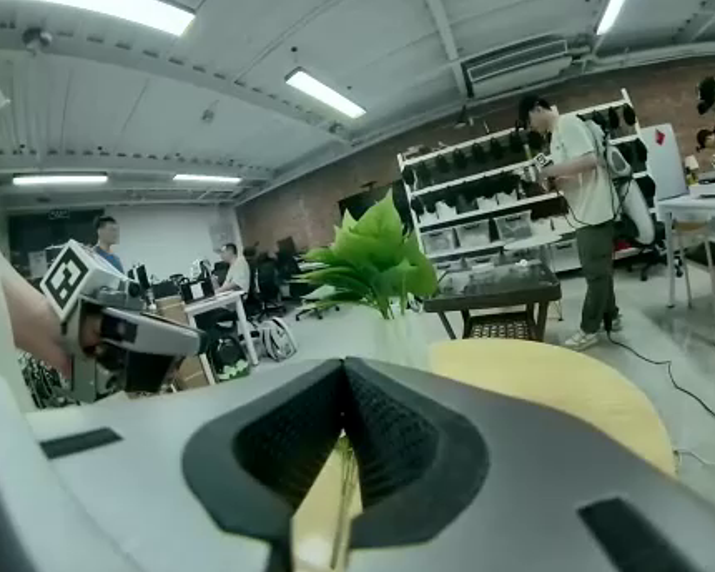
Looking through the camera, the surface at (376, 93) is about 2783 millimeters away.
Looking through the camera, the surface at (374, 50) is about 1891 millimeters away.
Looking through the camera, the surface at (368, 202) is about 3764 millimeters away.
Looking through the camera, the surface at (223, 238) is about 5148 millimeters away.
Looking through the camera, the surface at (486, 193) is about 2709 millimeters away.
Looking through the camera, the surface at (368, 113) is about 3256 millimeters away.
